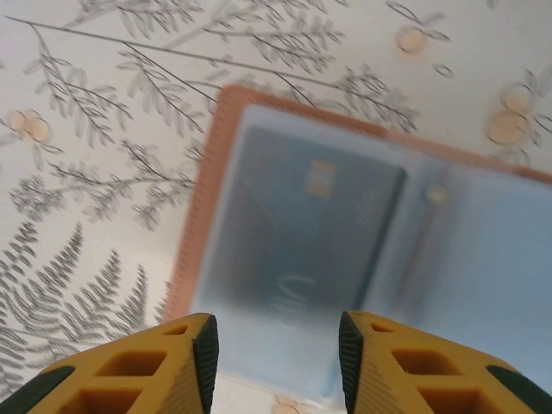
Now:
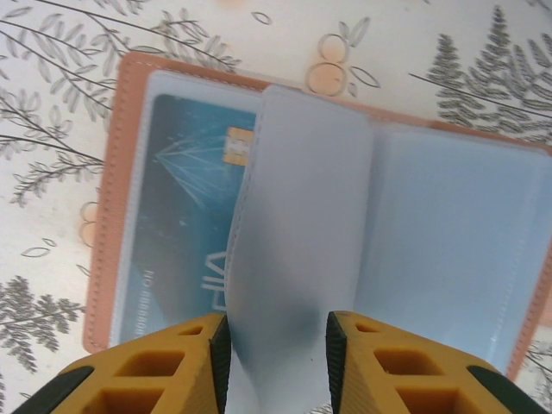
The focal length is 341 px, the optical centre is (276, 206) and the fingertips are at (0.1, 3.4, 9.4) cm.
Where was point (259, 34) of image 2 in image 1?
[438, 86]
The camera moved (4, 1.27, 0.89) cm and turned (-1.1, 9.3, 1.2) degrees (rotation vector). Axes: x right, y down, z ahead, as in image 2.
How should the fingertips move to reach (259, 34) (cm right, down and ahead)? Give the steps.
In image 1: (438, 86)
Lens distortion: small
Corrected for the turn = (438, 86) rotated by (1.1, -9.3, -1.2) degrees = (373, 83)
Disparity in x = 373 - 259 = 114 px
Pixels from centre = 373 - 276 = 97 px
Depth = (focal length * move right - pixels from centre * move ahead) / disparity = (341 * 4 - 97 * 0.89) / 114 = (1364 - 86.33) / 114 = 1277.67 / 114 = 11.2 cm
Right of the camera = (x - centre x) * depth / focal length = (259 - 276) * 11.2 / 341 = -0.6 cm
Down from the camera = (y - centre y) * depth / focal length = (34 - 206) * 11.2 / 341 = -5.6 cm
Offset = (right, down, depth) - fingertips = (-0.6, -5.6, 11.2) - (0.1, 3.4, 9.4) = (-0.7, -9.0, 1.8) cm
Between the fingers? no
